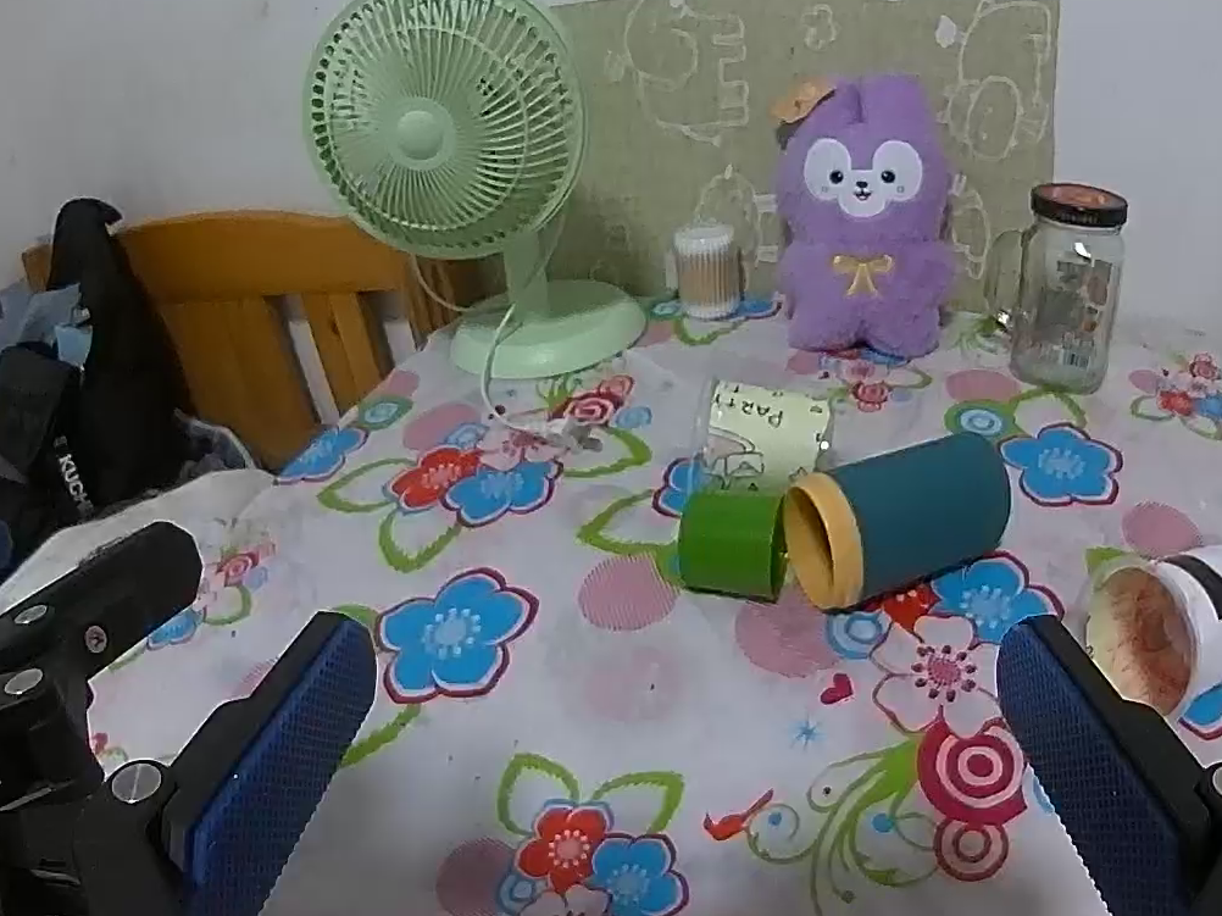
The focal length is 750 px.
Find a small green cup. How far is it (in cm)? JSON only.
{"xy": [734, 543], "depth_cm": 34.5}
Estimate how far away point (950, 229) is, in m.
0.614
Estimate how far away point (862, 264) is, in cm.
54.6
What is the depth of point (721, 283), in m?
0.658
